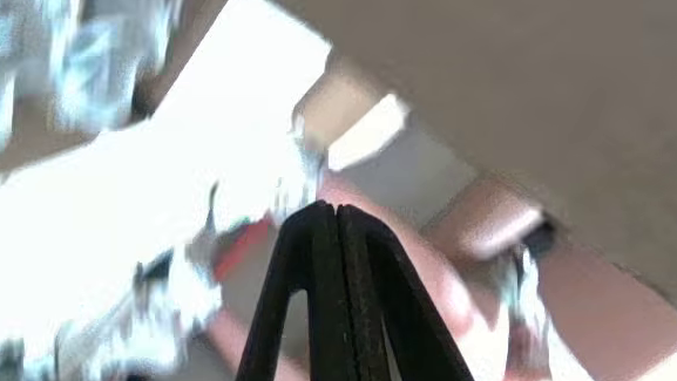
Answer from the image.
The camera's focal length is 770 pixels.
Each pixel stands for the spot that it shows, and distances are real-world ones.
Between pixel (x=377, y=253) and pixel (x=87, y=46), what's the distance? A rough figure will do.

approx 30 centimetres

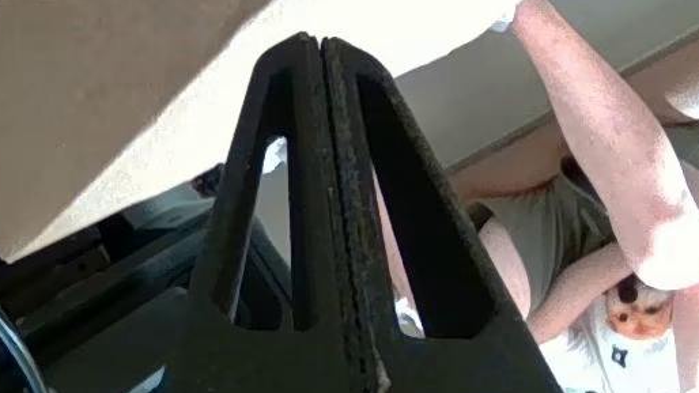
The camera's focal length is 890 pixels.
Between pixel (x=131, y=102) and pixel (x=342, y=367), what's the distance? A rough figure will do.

approx 10 centimetres

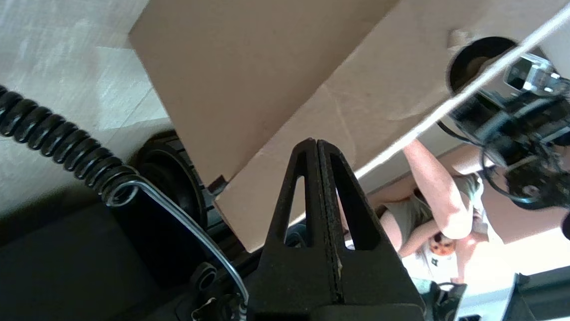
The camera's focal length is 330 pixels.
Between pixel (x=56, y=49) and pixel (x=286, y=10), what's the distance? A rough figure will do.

approx 15 centimetres

